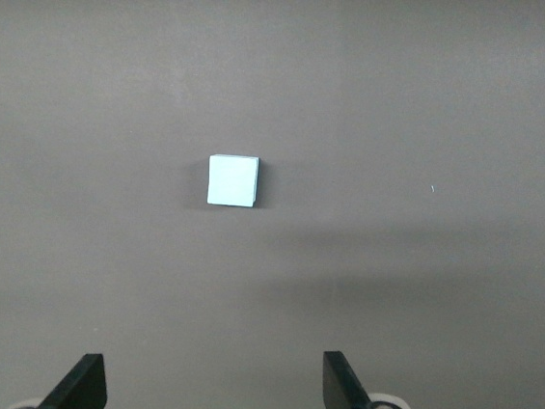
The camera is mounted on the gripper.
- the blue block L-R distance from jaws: 0.3 centimeters to the right.
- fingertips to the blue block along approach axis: 30.6 centimeters.
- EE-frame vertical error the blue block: 10.4 centimeters up.
